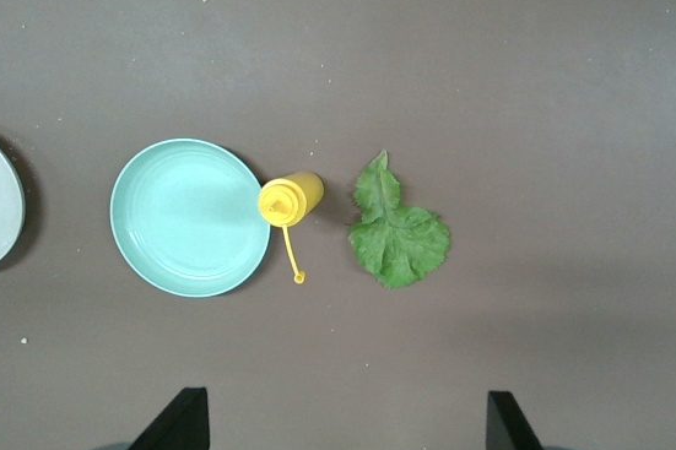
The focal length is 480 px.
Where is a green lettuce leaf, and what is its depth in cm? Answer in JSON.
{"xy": [400, 242], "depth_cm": 60.0}
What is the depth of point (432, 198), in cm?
59.9
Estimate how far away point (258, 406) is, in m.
0.660
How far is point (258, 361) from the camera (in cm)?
64.6
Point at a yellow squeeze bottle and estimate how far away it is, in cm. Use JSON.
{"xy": [288, 196], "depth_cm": 44.8}
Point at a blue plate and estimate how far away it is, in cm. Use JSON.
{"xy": [190, 229], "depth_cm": 60.3}
